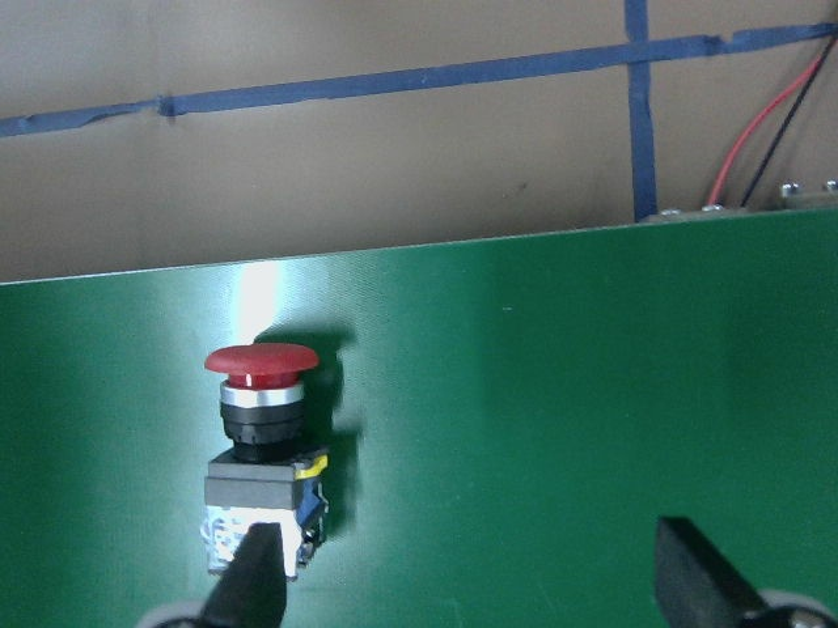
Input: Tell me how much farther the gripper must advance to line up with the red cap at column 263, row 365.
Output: Around 5.8 cm
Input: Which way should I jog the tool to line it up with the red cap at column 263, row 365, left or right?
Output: Left
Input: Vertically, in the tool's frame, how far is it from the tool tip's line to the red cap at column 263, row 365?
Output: 3.3 cm up
